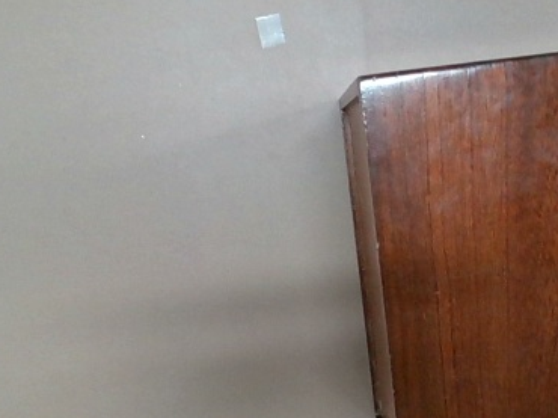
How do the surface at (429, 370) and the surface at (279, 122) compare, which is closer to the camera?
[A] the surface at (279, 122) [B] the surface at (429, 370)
B
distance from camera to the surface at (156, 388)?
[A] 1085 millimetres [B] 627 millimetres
B
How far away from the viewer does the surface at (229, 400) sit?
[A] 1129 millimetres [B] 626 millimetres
B
